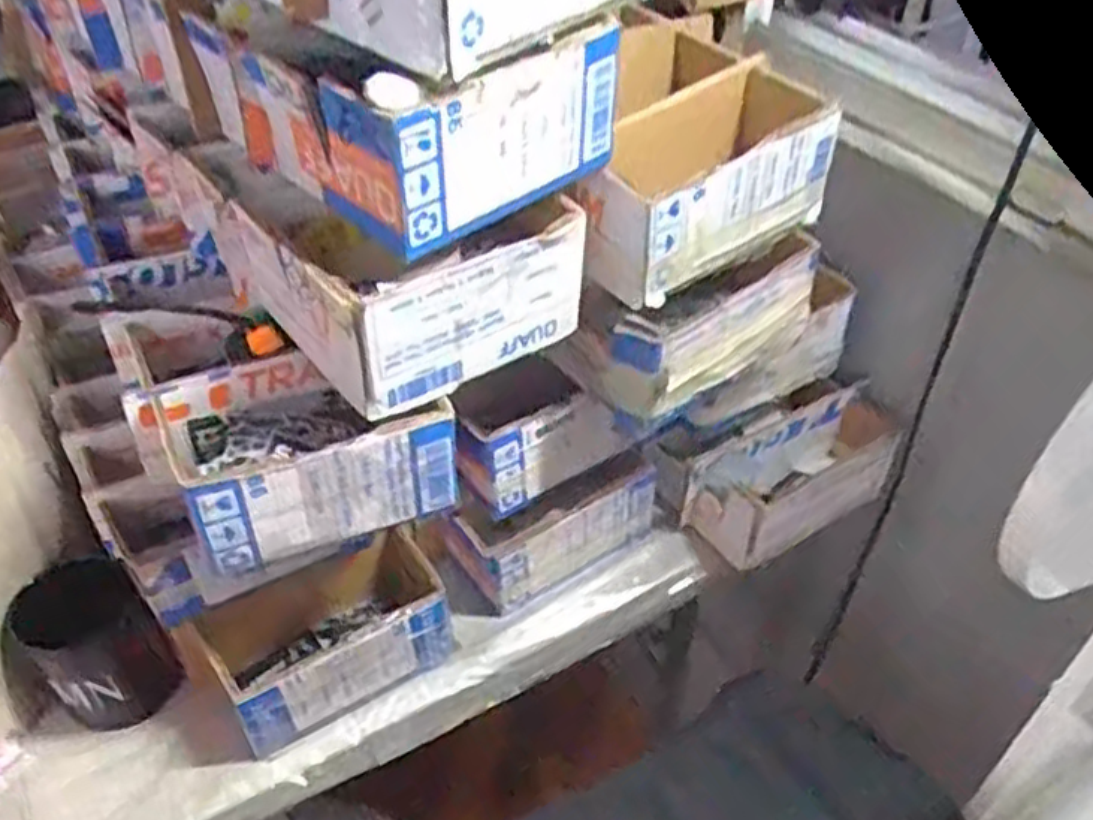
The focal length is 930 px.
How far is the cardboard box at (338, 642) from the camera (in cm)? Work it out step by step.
Opposite edges: (221, 688), (440, 578)
Physical size ≈ 17.3 cm
Size in pixels = √((440 - 221)² + (688 - 578)²) = 245 px
Depth = focal length × physical size / size in pixels = 930 × 17.3 / 245 = 65.7 cm
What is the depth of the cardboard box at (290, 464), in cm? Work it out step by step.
Opposite edges: (176, 486), (452, 407)
Physical size ≈ 16.8 cm
Size in pixels = √((452 - 176)² + (486 - 407)²) = 287 px
Depth = focal length × physical size / size in pixels = 930 × 16.8 / 287 = 54.4 cm
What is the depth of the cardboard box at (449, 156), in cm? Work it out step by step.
Opposite edges: (324, 185), (614, 125)
Physical size ≈ 15.5 cm
Size in pixels = √((614 - 324)² + (185 - 125)²) = 296 px
Depth = focal length × physical size / size in pixels = 930 × 15.5 / 296 = 48.7 cm
